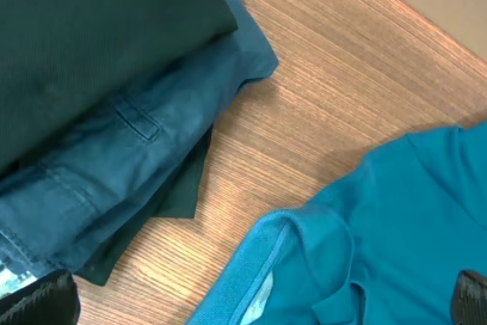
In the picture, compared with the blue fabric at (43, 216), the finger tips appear lower.
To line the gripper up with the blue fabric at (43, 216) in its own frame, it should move 116 mm to the left and 45 mm down.
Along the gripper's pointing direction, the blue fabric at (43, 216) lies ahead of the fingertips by 93 mm.
